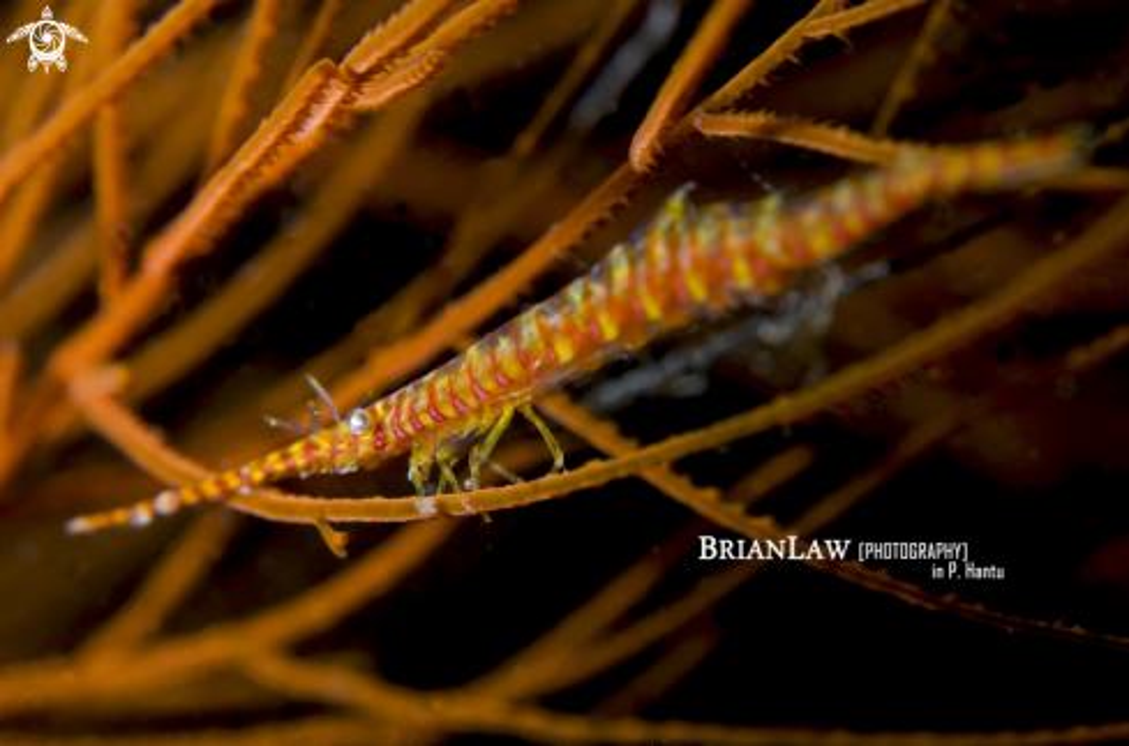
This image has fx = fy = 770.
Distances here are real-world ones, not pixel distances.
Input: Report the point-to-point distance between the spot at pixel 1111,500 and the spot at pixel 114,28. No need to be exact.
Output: A straight line from the spot at pixel 1111,500 to the spot at pixel 114,28 would be 4 cm long.
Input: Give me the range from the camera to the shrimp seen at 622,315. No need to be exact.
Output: The camera sees the shrimp seen at 622,315 at a depth of 2 cm.
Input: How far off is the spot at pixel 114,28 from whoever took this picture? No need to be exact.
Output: The camera sees the spot at pixel 114,28 at a depth of 3 cm.
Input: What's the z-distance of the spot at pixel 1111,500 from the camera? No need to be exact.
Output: The scene depth at the spot at pixel 1111,500 is 3 cm.
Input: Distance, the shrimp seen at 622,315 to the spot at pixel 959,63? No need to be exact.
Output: Straight-line distance, the shrimp seen at 622,315 to the spot at pixel 959,63: 2 cm.
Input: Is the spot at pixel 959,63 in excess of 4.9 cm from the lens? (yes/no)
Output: no
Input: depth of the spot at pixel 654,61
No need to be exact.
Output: The spot at pixel 654,61 lies at roughly 3 cm from the camera.
